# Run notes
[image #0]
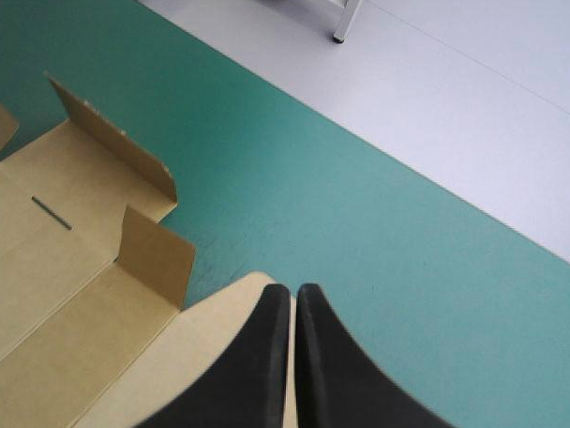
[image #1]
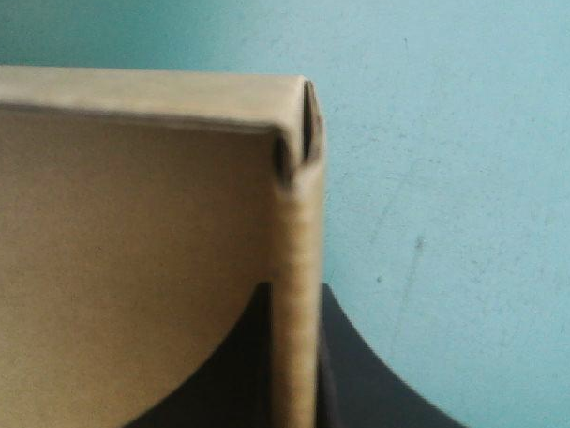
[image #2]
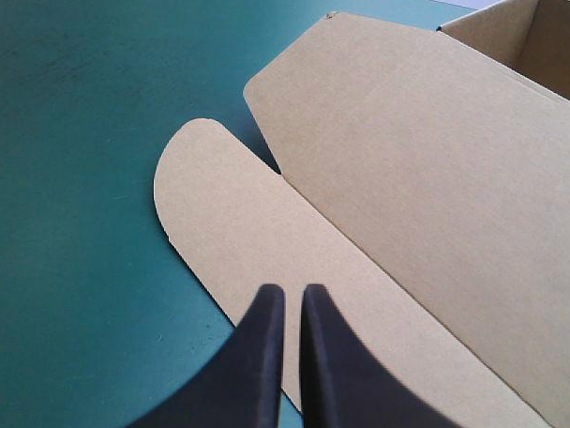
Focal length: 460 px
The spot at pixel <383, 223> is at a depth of 334 mm.
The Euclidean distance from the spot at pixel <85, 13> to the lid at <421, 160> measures 429 mm.
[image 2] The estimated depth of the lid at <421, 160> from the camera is 346 mm.
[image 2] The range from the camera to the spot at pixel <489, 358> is 280 mm.
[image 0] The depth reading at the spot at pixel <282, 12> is 1430 mm.
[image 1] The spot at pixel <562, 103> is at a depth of 328 mm.
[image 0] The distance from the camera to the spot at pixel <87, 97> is 619 mm.
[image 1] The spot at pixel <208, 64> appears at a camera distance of 327 mm.
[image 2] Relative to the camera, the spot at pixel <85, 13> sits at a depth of 535 mm.
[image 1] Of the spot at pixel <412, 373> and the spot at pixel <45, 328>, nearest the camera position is the spot at pixel <45, 328>.
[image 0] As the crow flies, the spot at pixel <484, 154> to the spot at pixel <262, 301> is 1361 mm.
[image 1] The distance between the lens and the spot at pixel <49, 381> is 179 mm.
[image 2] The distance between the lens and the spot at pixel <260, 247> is 333 mm.
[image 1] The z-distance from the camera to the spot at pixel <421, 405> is 71 mm.
